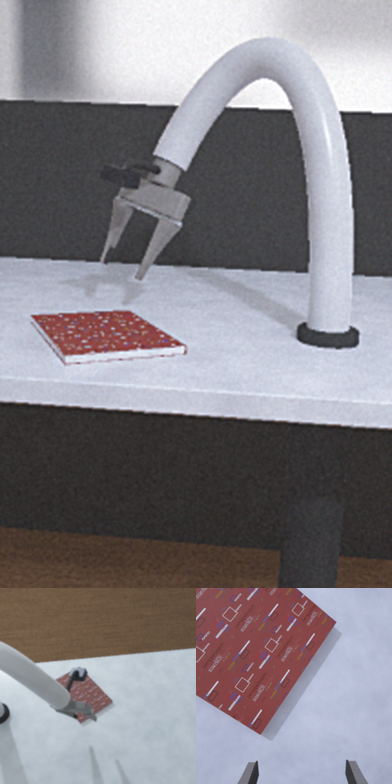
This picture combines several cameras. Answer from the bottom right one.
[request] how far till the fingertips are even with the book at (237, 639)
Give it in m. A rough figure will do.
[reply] 0.08 metres
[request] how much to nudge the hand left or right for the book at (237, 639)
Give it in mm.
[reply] left: 67 millimetres
